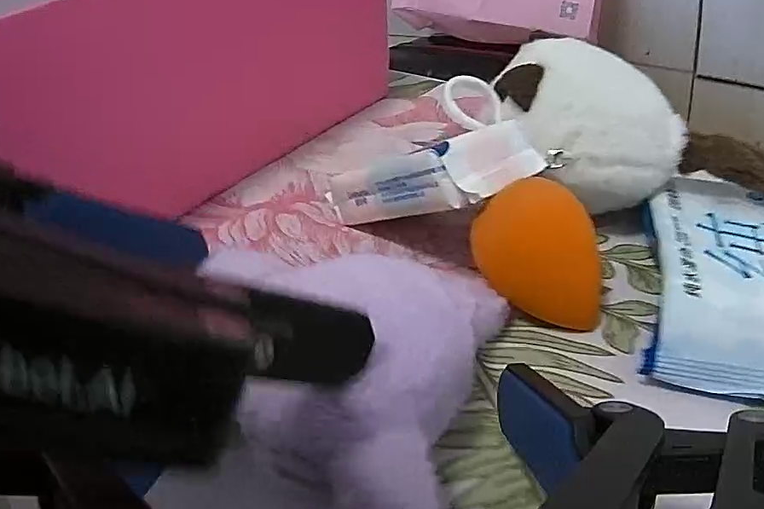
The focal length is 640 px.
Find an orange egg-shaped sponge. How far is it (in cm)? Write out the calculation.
Pixel: (536, 251)
Opposite edges: (536, 177), (536, 316)
Apparent size = 316 - 177 = 139 px
True size ~ 4.5 cm
Depth = focal length * true size / apparent size = 640 * 4.5 / 139 = 20.7 cm
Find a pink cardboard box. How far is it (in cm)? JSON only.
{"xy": [138, 74], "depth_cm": 23.6}
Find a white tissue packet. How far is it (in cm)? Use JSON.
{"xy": [749, 324], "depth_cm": 16.5}
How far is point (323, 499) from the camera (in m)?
0.151
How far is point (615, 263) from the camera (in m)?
0.228
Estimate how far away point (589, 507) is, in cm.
6.8
